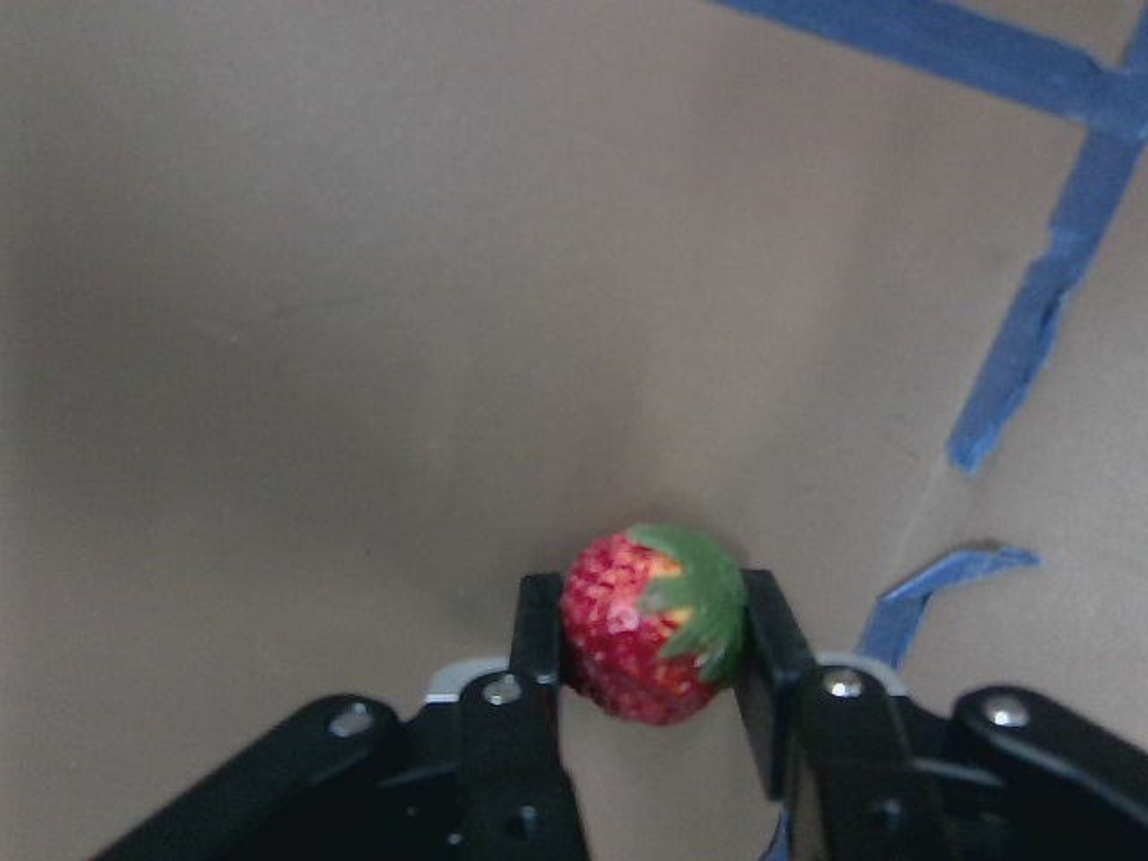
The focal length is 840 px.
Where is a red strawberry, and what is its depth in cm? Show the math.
Position in the image: (652, 605)
Endpoints: (652, 526), (652, 723)
Size in the image = 723 - 526 = 197 px
Real size: about 3.0 cm
Depth = focal length * real size / size in the image = 840 * 3.0 / 197 = 12.8 cm
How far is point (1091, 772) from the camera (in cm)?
9.4
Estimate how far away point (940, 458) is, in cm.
14.5
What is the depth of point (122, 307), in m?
0.132
